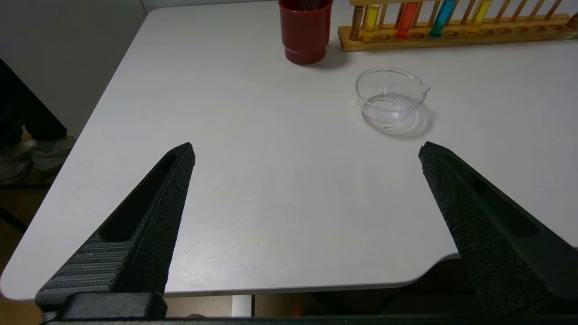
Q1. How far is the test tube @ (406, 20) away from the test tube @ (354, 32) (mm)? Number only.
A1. 83

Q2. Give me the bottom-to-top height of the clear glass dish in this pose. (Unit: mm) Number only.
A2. 23

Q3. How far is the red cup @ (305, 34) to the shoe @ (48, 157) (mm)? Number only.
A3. 1602

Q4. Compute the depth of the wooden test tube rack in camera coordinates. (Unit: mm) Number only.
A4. 471

